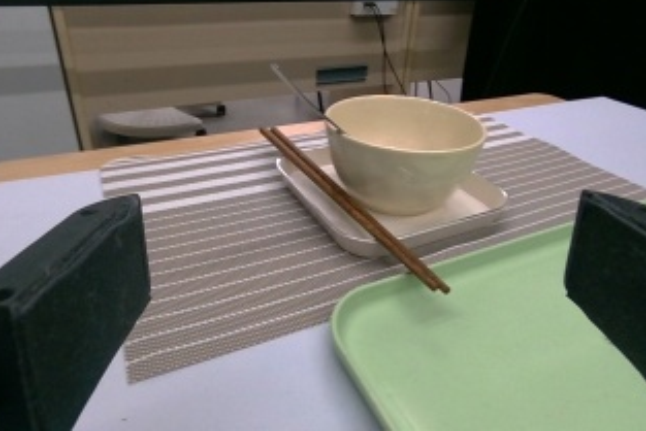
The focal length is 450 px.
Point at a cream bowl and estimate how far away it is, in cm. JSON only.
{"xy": [413, 126], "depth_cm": 38.8}
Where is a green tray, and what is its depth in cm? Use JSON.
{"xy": [488, 357], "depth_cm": 22.2}
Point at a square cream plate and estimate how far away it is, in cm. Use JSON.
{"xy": [471, 196], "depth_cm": 36.9}
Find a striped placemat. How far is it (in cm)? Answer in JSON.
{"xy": [252, 273], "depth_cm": 27.7}
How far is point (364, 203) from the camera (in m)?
0.334
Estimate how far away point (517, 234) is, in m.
0.327
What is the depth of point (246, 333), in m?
0.234
